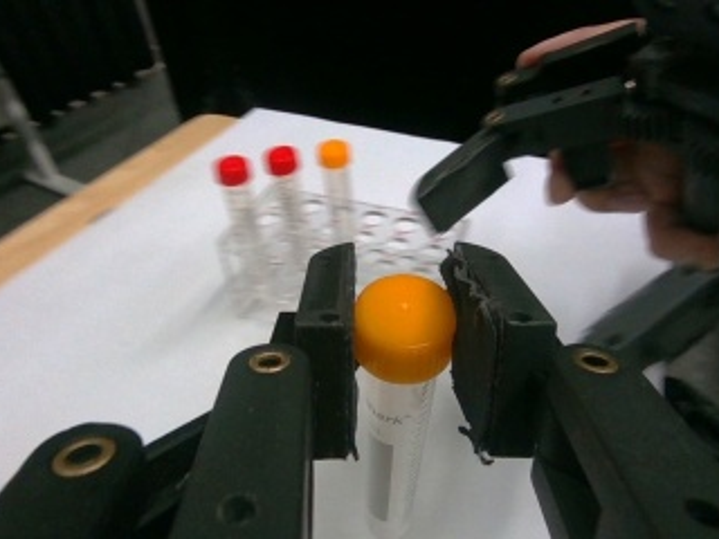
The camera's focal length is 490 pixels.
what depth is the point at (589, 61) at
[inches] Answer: 7.4 inches
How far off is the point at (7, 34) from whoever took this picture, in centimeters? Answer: 184.1 centimeters
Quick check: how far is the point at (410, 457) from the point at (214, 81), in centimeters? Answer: 152.7 centimeters
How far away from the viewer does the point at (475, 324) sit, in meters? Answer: 0.080 meters
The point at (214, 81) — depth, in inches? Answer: 57.2 inches
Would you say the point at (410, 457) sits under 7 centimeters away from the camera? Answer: No
